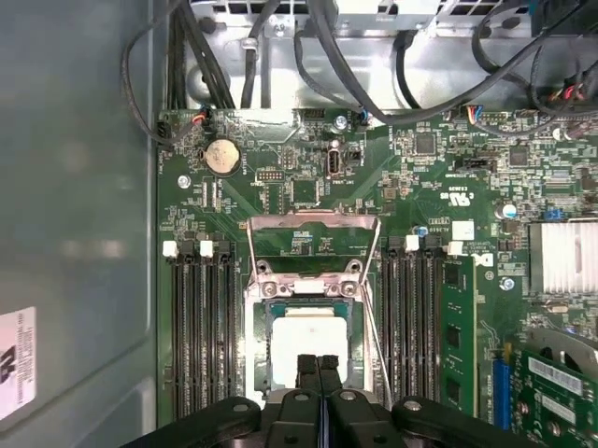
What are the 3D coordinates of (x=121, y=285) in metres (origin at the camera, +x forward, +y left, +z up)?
(0.180, 0.086, -0.028)

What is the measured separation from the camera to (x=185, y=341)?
219 mm

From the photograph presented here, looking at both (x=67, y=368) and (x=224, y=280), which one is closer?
(x=67, y=368)

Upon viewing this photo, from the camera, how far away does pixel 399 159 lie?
8.88 inches

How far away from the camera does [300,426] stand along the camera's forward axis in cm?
9.5

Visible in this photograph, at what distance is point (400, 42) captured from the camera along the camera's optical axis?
235mm

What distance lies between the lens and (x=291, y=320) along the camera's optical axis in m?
0.21

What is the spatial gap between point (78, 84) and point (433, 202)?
191 millimetres

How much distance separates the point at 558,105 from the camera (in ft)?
0.73

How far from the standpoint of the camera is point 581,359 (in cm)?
16.5

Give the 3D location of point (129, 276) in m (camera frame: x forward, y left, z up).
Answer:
(0.190, 0.086, -0.025)

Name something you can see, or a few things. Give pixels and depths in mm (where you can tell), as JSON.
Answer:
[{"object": "cpu cover", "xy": [313, 222], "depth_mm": 222}, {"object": "grey case wall", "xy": [76, 188], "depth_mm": 140}, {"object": "thin wire locking lever", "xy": [377, 337]}]

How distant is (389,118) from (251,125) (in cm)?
8.1

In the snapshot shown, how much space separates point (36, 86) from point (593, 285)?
0.29m

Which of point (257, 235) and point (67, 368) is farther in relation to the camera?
point (257, 235)

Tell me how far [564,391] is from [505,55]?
20.5 centimetres

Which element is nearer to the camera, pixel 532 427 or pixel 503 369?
pixel 532 427

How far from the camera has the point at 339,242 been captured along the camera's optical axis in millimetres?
223
